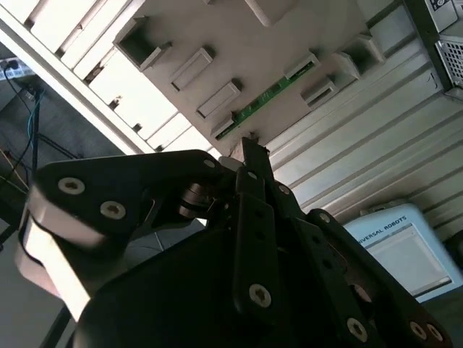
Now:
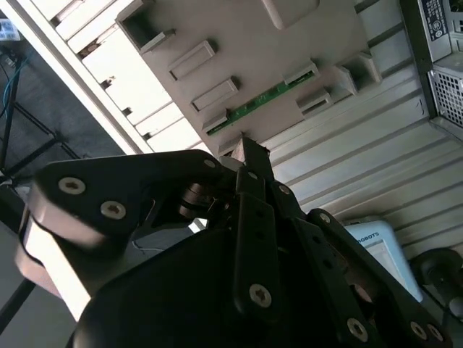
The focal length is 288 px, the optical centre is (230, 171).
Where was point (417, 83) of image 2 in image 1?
[426, 57]
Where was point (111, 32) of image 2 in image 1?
[111, 55]
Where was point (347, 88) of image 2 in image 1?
[351, 73]
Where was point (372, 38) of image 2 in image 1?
[371, 17]
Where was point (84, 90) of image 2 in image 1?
[94, 113]
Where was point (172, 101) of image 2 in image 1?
[178, 111]
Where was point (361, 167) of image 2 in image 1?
[378, 151]
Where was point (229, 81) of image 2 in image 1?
[231, 84]
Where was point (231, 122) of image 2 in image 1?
[237, 124]
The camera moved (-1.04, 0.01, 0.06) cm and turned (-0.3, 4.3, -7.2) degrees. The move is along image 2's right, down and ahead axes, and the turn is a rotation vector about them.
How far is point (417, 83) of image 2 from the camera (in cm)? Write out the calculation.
Match in image 1: (426, 57)
Lens distortion: small
Corrected for the turn = (426, 57) rotated by (0.3, -4.3, 7.2) degrees = (408, 84)
Parallax in x = 408 - 417 = -9 px, too small to triangulate
Estimated depth ≈ 32.8 cm
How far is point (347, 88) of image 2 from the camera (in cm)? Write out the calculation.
Match in image 1: (351, 73)
Lens distortion: small
Corrected for the turn = (351, 73) rotated by (0.3, -4.3, 7.2) degrees = (337, 88)
Parallax in x = 337 - 347 = -10 px
Pixels from centre = 337 - 230 = 107 px
Depth = (focal length × move right - pixels from centre × move ahead) / parallax = (288 × (-1.04) - 107 × 0.06) / (-10) = (-299.52 - 6.42) / (-10) = -305.94 / (-10) = 30.6 cm
